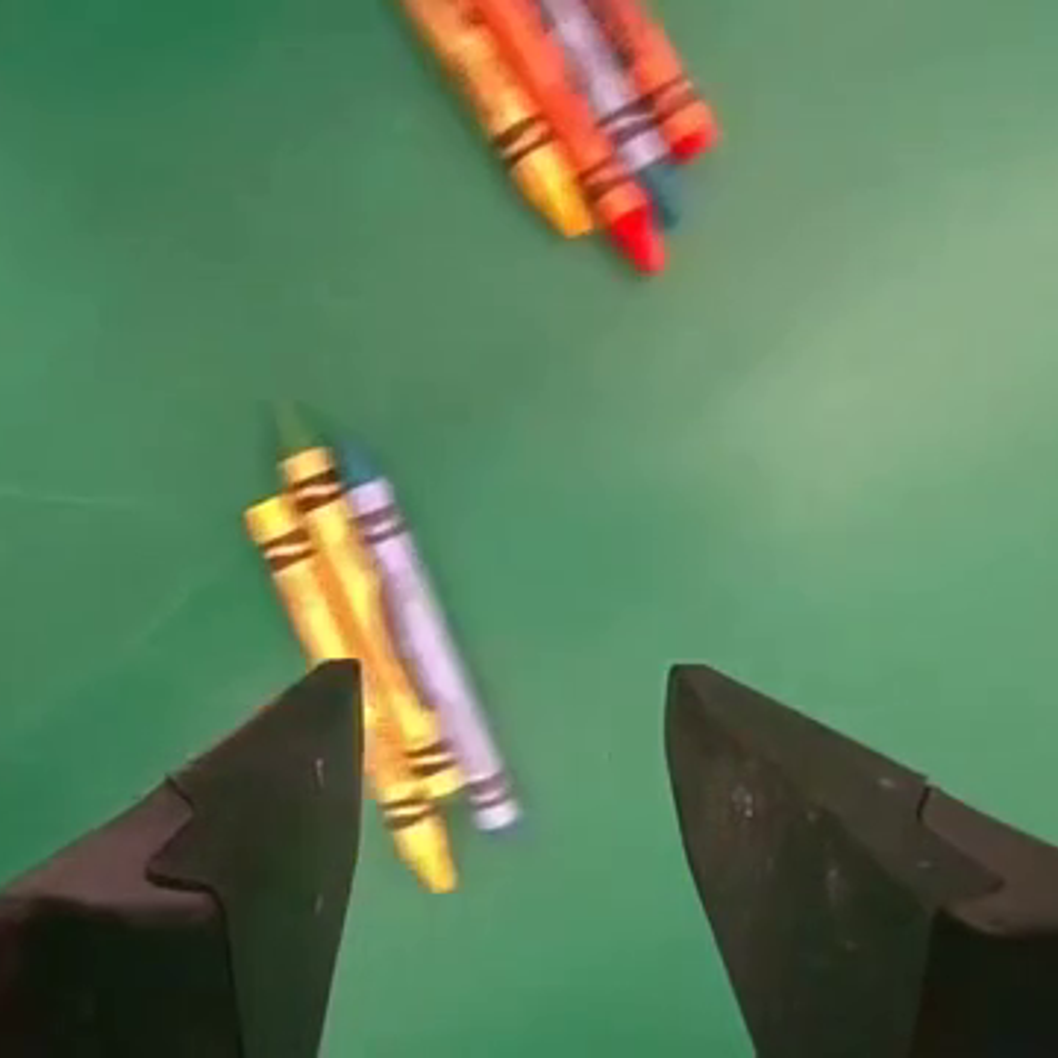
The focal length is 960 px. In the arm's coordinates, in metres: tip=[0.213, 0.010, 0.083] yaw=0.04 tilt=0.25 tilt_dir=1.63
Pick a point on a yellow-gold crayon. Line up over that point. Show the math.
Yellow-gold crayon: pixel (315, 486)
Going straight down, the gripper lands at: (483, 585)
Offset right in the image ≈ -0.034 m
Offset up in the image ≈ 0.020 m
Image right, in the arm's axes = (cos(yaw), sin(yaw)) = (cos(0.04), sin(0.04)) = (0.999, 0.040)
Image up, in the arm's axes = (-sin(yaw), cos(yaw)) = (-0.040, 0.999)
Move = offset right · image right + offset up · image up = -0.034 · (0.999, 0.040) + 0.020 · (-0.040, 0.999) = (-0.035, 0.019) m
Goal = tip + move = (0.213, 0.010) + (-0.035, 0.019) = (0.178, 0.029) m
Length of the move = √((-0.035)² + 0.019²) = 0.040 m
Lined up to begin with (within 0.02 m)? 0.040 ≥ 0.02, so no
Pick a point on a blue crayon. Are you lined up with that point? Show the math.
Blue crayon: pixel (412, 606)
Going straight down, the gripper lands at: (483, 585)
Offset right in the image ≈ -0.014 m
Offset up in the image ≈ -0.004 m
Image right, in the arm's axes = (cos(yaw), sin(yaw)) = (cos(0.04), sin(0.04)) = (0.999, 0.040)
Image up, in the arm's axes = (-sin(yaw), cos(yaw)) = (-0.040, 0.999)
Move = offset right · image right + offset up · image up = -0.014 · (0.999, 0.040) + (-0.004) · (-0.040, 0.999) = (-0.014, -0.005) m
Goal = tip + move = (0.213, 0.010) + (-0.014, -0.005) = (0.199, 0.005) m
Length of the move = √((-0.014)² + (-0.005)²) = 0.015 m
Lined up (within 0.02 m)? 0.015 < 0.02, so yes
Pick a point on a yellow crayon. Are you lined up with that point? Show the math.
Yellow crayon: pixel (277, 530)
Going straight down, the gripper lands at: (483, 585)
Offset right in the image ≈ -0.042 m
Offset up in the image ≈ 0.012 m
Image right, in the arm's axes = (cos(yaw), sin(yaw)) = (cos(0.04), sin(0.04)) = (0.999, 0.040)
Image up, in the arm's axes = (-sin(yaw), cos(yaw)) = (-0.040, 0.999)
Move = offset right · image right + offset up · image up = -0.042 · (0.999, 0.040) + 0.012 · (-0.040, 0.999) = (-0.042, 0.010) m
Goal = tip + move = (0.213, 0.010) + (-0.042, 0.010) = (0.171, 0.020) m
Length of the move = √((-0.042)² + 0.010²) = 0.043 m
Lined up (within 0.02 m)? 0.043 ≥ 0.02, so no
